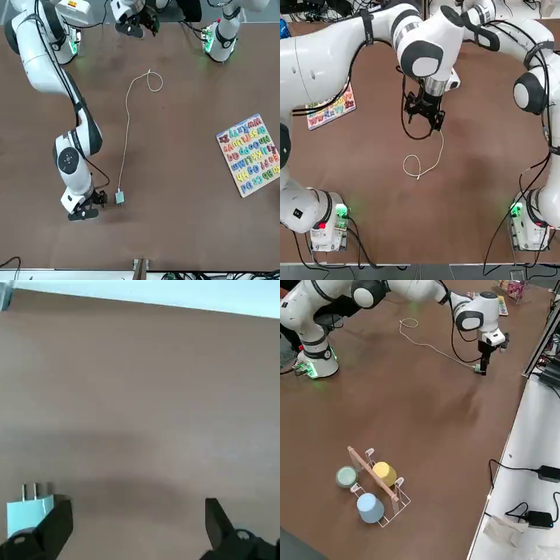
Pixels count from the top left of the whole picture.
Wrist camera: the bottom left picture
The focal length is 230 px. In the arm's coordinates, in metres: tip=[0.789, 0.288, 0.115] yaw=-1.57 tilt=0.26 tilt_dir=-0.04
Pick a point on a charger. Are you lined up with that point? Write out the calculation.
Charger: pixel (28, 510)
Spot straight below the gripper: (145, 481)
Offset right in the picture: about -0.121 m
Offset up in the picture: about -0.027 m
Picture right, in the arm's axes = (cos(yaw), sin(yaw)) = (cos(-1.57), sin(-1.57)) = (0.001, -1.000)
Picture up, in the arm's axes = (-sin(yaw), cos(yaw)) = (1.000, 0.001)
Move = offset right * picture right + offset up * picture up = -0.121 * (0.001, -1.000) + (-0.027) * (1.000, 0.001) = (-0.027, 0.121) m
New position = tip + move = (0.789, 0.288) + (-0.027, 0.121) = (0.762, 0.409) m
Length of the move = sqrt((-0.027)^2 + 0.121^2) = 0.124 m
Lined up (within 0.02 m)? 0.124 >= 0.02, so no
